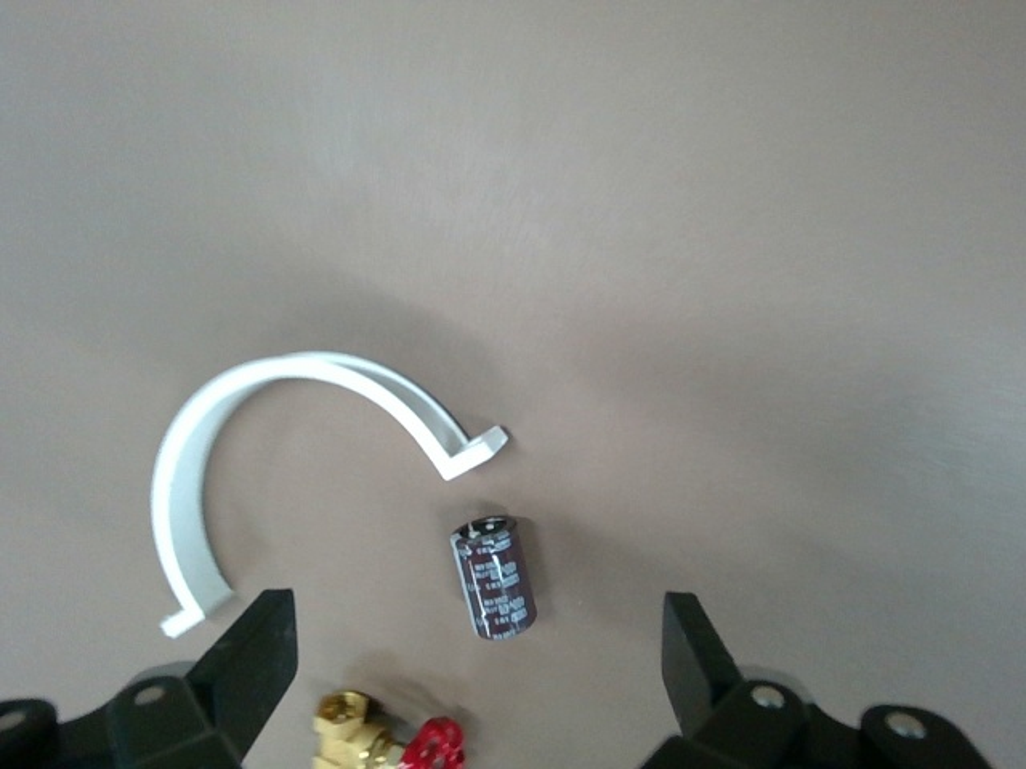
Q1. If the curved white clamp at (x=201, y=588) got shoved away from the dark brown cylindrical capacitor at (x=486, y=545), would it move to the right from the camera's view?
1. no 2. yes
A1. 1

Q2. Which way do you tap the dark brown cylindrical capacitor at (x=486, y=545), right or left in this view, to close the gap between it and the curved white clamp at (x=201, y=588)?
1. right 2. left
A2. 2

